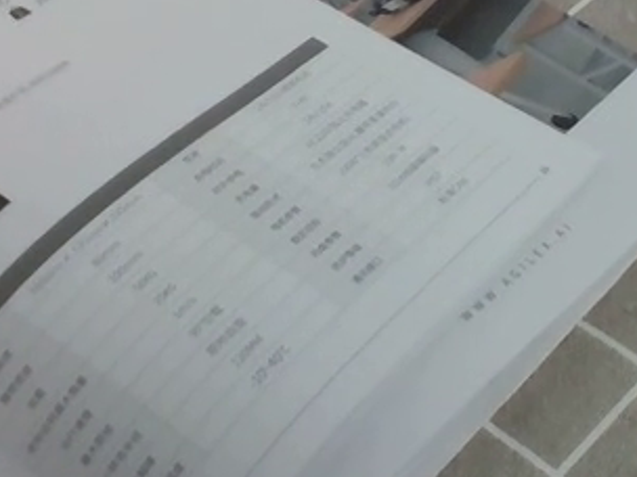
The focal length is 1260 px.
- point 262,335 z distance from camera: 36.8 cm
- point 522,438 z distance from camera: 37.1 cm
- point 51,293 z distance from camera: 38.1 cm
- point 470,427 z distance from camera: 37.0 cm
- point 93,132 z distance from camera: 42.0 cm
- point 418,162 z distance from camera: 41.5 cm
